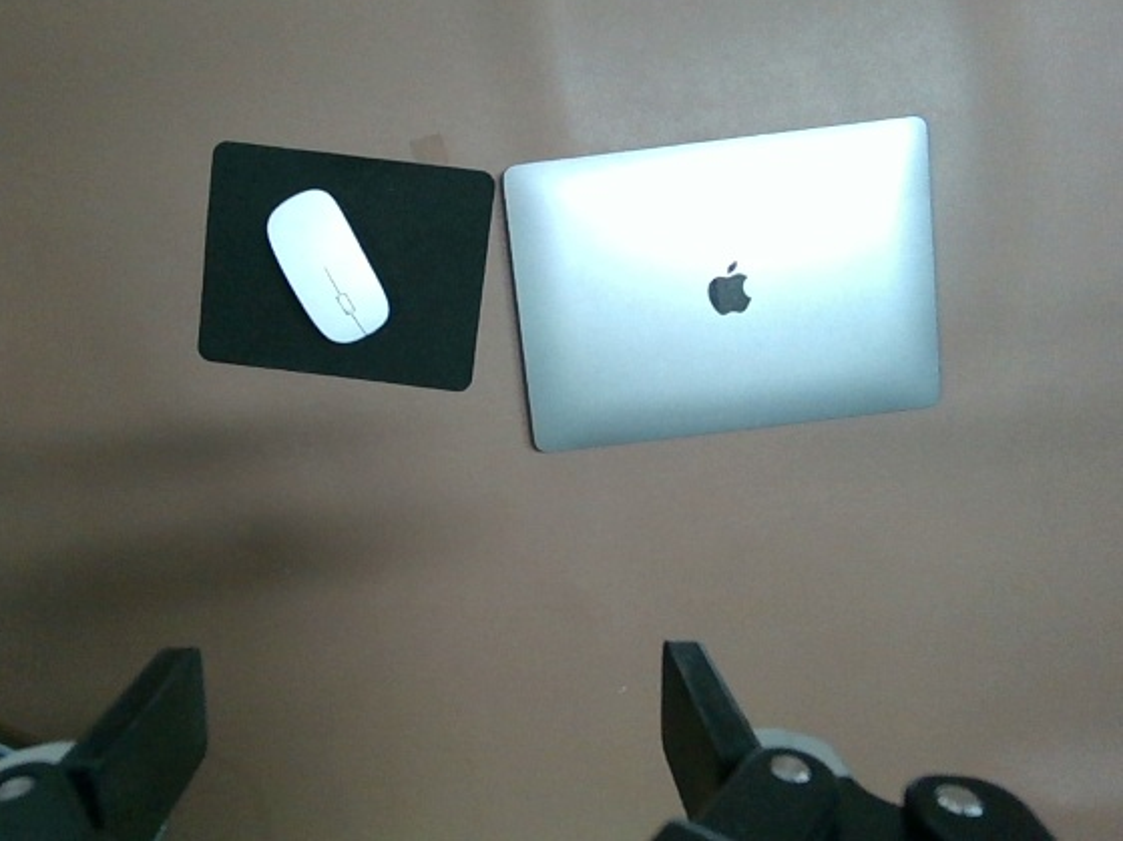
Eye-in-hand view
[request] Quick one: depth of the laptop? Use inches. Just the number.
[reply] 22.1
[request] Ignore everything else; how wide is the laptop? Use inches. Just the number.
[reply] 8.2
[request] I'm curious how long the laptop is. Use inches. Just the number.
[reply] 11.9
